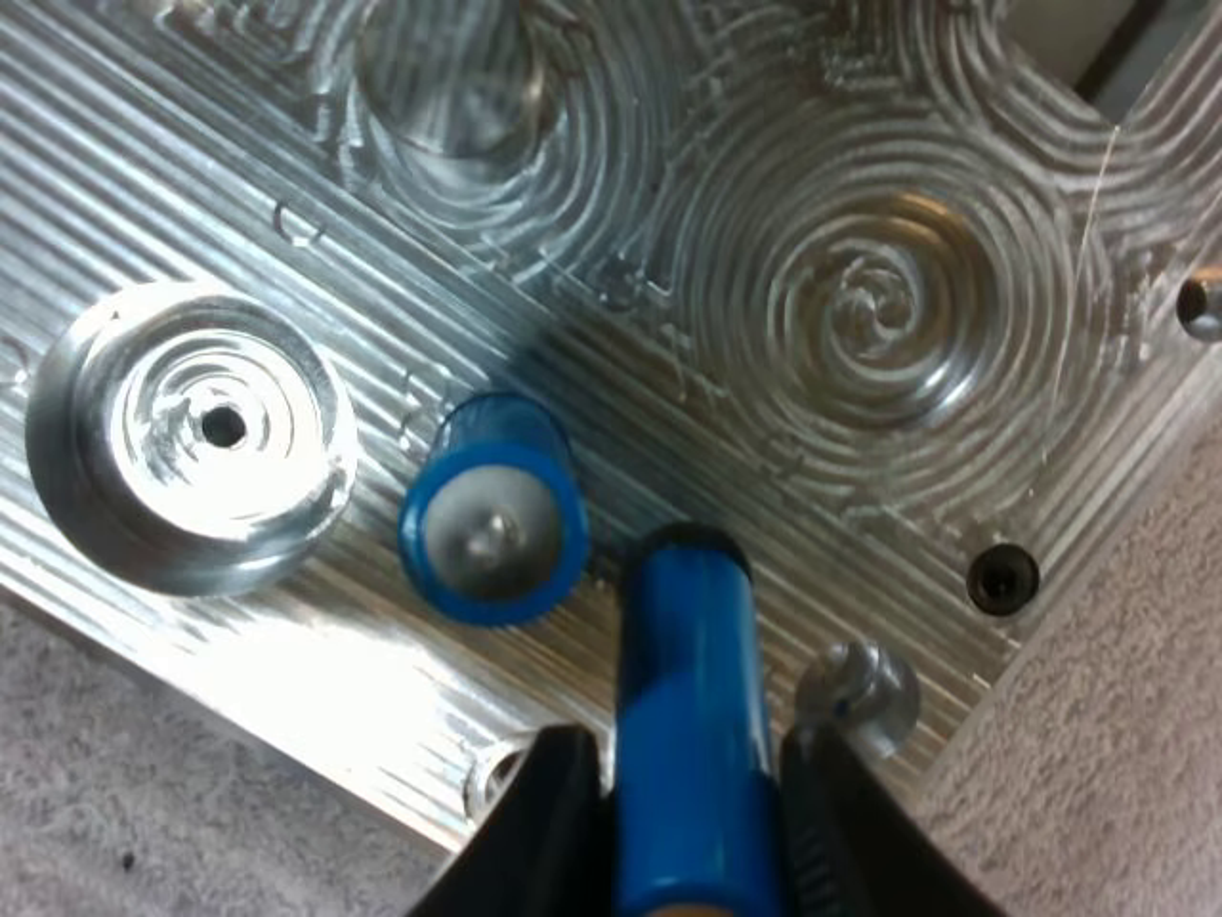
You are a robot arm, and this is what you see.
Edge to edge, how wide is the empty round pocket in inches? Tell me briefly.

The width of the empty round pocket is 1.6 inches.

distance from camera to the empty round pocket in inches? Tell me briefly.

From where the picture was taken, the empty round pocket is about 5.9 inches away.

